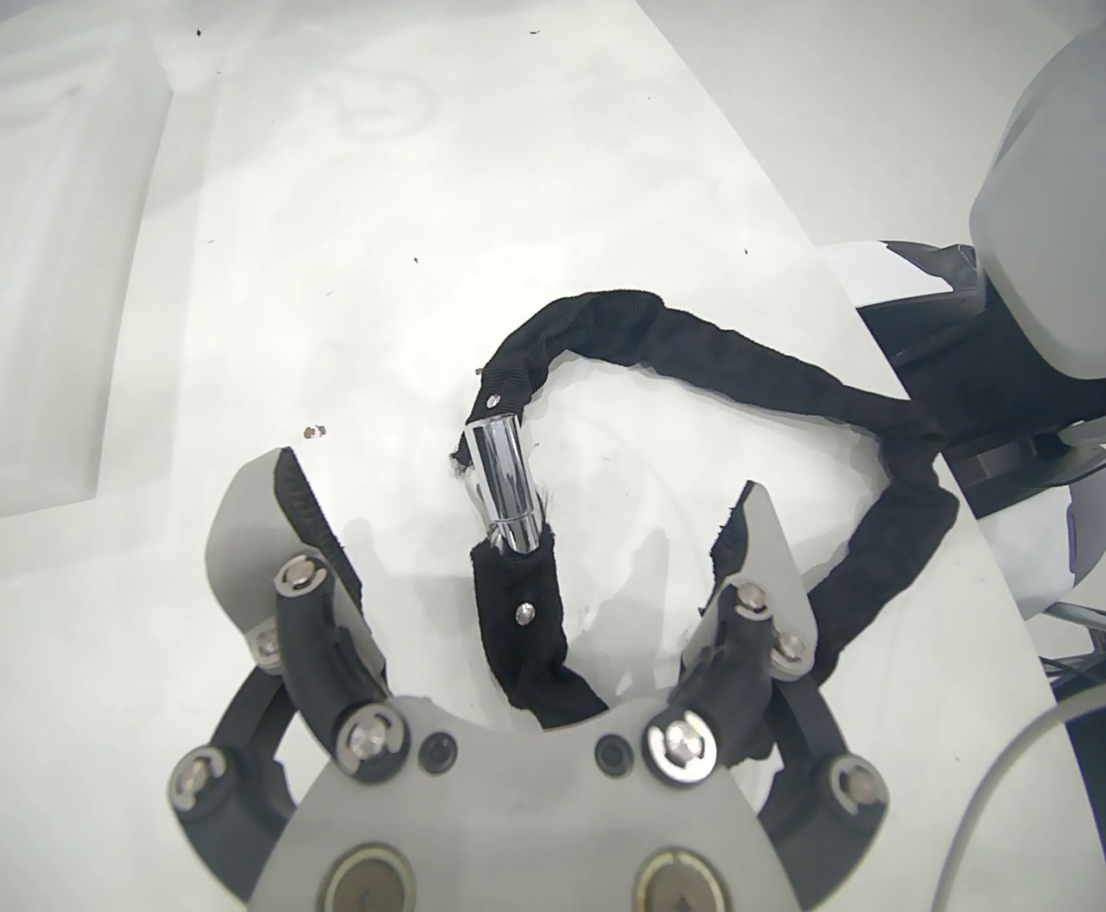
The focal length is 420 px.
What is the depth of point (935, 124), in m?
1.372
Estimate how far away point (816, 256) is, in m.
0.233
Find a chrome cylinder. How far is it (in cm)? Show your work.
Location: (505, 489)
Edges: (488, 417), (522, 553)
Size in the image = √((522 − 488)² + (553 − 417)²) = 140 px
True size ≈ 4.7 cm
Distance = focal length × true size / size in the image = 420 × 4.7 / 140 = 14.1 cm
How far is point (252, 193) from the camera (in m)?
0.224
